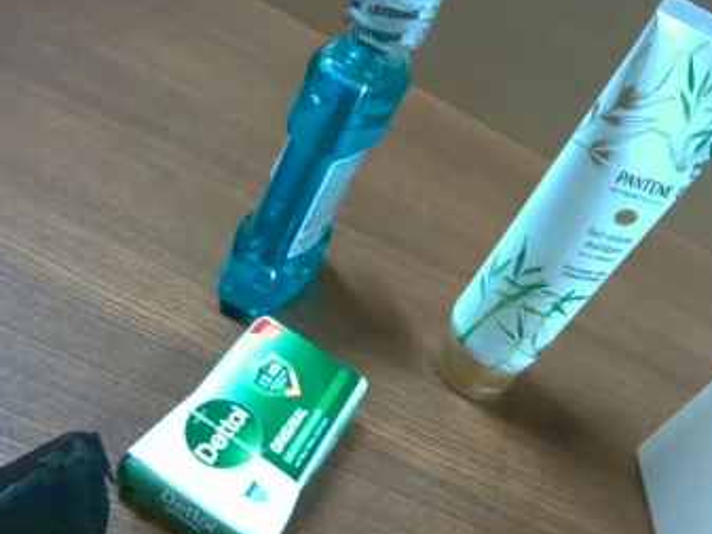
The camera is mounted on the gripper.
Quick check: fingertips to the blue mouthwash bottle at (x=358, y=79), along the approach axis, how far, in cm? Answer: approximately 18.6cm
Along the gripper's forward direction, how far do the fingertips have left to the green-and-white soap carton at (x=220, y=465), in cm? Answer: approximately 10.1cm
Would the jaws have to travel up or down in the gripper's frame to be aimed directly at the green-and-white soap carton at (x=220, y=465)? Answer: down
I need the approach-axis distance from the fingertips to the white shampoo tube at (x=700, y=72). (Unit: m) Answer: approximately 0.193m
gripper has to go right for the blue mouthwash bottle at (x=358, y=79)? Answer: no
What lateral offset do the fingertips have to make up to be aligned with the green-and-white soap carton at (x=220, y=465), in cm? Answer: left 7.3cm
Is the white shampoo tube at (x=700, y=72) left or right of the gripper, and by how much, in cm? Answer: right 10.1cm
